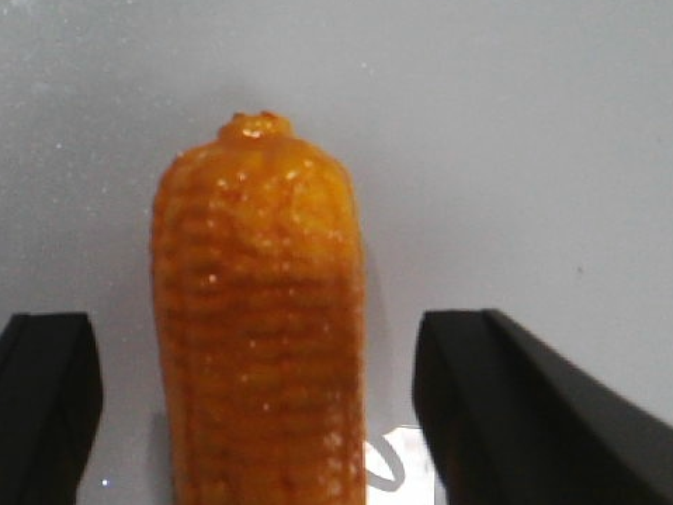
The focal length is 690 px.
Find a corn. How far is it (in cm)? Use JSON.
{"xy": [255, 234], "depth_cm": 12.5}
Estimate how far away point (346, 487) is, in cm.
12.5
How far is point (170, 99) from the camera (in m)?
0.168
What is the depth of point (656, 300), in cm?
16.8
